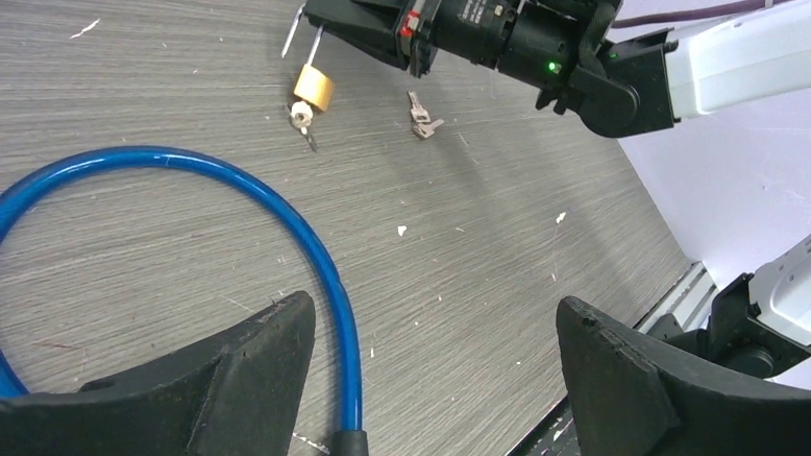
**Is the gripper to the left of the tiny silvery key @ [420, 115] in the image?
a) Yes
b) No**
b) No

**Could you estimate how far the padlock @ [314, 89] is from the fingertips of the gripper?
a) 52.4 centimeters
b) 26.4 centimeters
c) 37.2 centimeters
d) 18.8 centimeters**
b) 26.4 centimeters

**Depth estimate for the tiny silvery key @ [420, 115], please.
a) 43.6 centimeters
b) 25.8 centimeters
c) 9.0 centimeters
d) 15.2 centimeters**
a) 43.6 centimeters

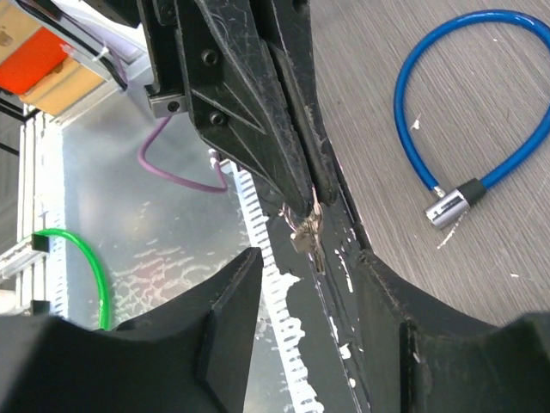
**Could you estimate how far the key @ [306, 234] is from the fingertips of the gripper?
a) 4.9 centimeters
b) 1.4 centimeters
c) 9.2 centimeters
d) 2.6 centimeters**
b) 1.4 centimeters

